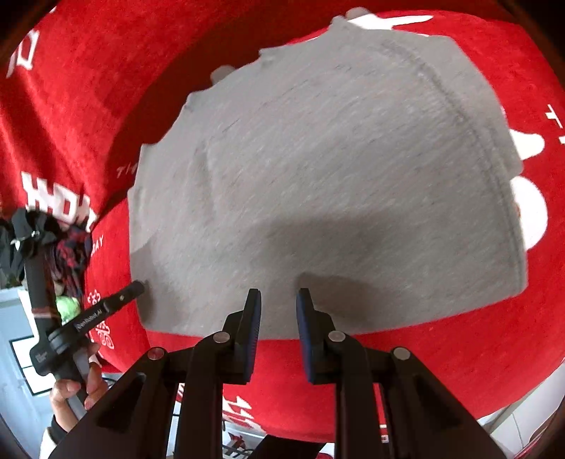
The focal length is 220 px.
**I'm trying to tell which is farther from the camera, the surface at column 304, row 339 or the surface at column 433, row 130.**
The surface at column 433, row 130

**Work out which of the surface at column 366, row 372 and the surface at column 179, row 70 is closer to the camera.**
The surface at column 366, row 372

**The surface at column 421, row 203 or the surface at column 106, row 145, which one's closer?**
The surface at column 421, row 203

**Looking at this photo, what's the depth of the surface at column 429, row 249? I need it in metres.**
0.115 m

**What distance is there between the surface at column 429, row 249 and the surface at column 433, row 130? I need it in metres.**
0.087 m

